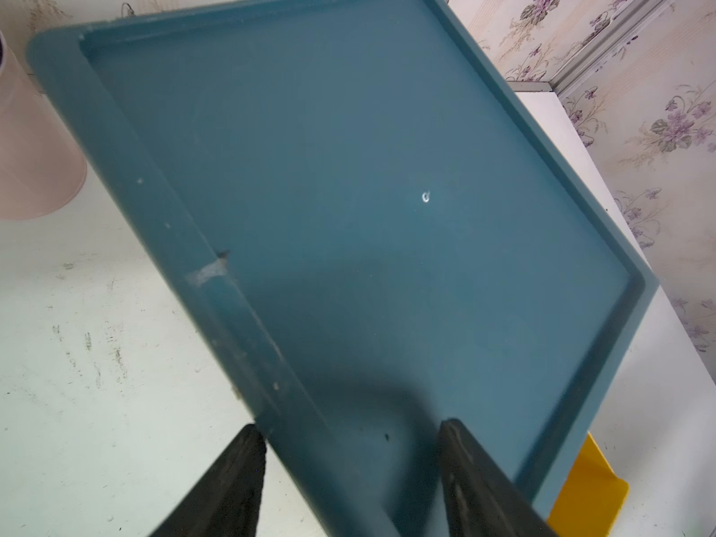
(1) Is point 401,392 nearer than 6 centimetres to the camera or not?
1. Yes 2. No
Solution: 2.
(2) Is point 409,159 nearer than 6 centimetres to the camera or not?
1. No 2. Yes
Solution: 1.
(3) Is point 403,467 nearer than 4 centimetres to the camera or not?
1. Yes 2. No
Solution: 2.
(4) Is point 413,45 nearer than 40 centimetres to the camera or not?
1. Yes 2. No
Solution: 1.
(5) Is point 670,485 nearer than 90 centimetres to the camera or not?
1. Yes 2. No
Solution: 1.
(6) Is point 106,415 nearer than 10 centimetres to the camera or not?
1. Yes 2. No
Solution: 2.
